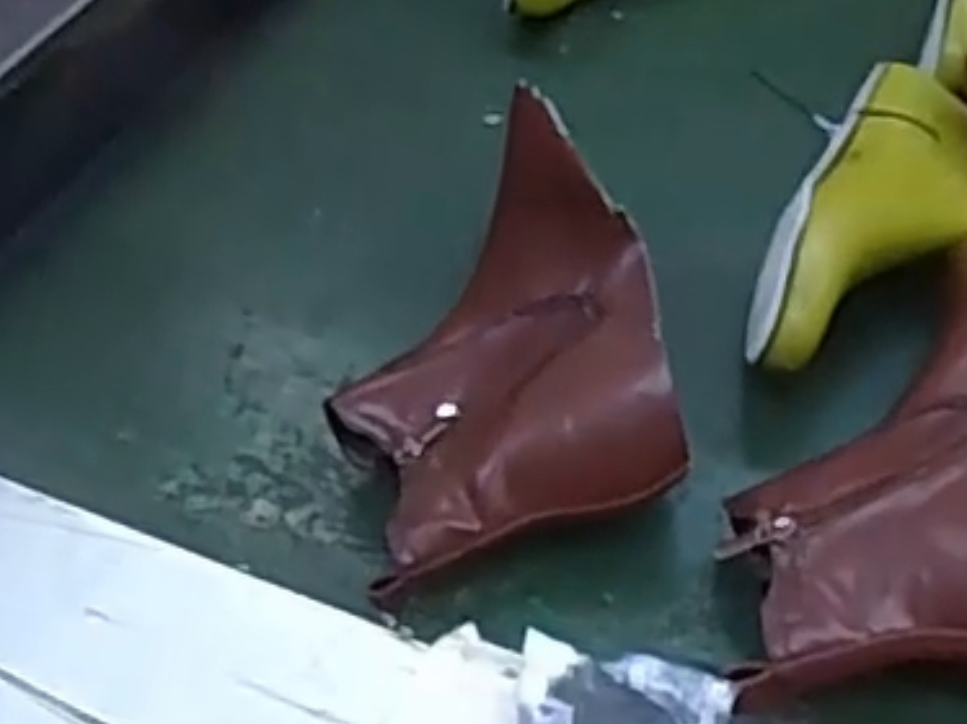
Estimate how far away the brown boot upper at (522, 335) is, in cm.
68.6
